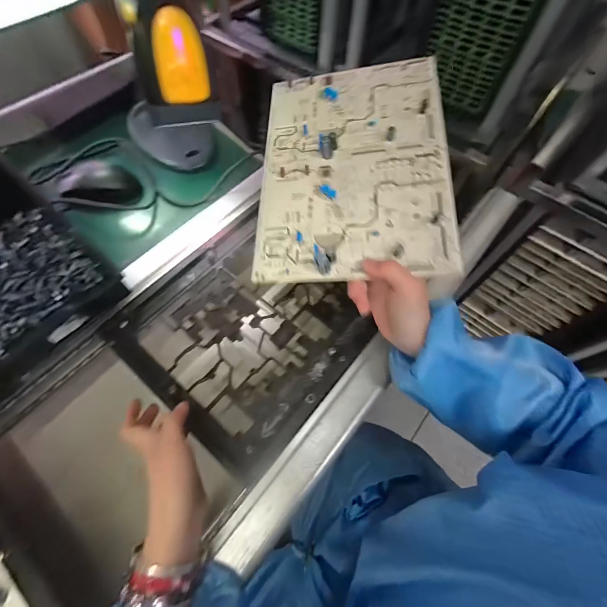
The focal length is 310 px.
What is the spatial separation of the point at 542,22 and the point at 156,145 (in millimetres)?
596

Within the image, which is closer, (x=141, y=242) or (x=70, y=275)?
(x=70, y=275)

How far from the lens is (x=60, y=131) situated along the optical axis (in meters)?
0.52

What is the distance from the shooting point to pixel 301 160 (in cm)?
35.5

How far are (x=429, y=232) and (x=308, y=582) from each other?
443 millimetres

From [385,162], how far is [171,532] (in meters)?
0.40

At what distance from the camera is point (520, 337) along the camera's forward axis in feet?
1.13

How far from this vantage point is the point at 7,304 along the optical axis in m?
0.37

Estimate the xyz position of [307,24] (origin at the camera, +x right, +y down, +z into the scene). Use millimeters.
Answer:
(8, -576, 633)

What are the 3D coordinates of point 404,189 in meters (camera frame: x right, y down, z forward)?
(0.103, -0.116, 0.313)

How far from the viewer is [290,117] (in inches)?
15.03

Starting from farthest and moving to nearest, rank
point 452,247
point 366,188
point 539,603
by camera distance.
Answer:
1. point 366,188
2. point 452,247
3. point 539,603

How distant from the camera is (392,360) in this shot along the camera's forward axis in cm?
33.7

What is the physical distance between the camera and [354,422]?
33.5 cm

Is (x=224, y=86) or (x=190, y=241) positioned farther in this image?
(x=224, y=86)

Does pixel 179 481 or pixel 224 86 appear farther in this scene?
pixel 224 86

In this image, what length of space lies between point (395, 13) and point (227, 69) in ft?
1.53

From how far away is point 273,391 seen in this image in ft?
1.18

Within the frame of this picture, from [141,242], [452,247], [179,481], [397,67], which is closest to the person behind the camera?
[179,481]

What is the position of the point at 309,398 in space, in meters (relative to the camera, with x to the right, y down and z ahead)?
(0.007, 0.107, 0.344)

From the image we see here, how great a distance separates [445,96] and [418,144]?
358 millimetres

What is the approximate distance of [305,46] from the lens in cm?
66.9

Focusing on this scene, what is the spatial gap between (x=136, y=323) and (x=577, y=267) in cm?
81.5
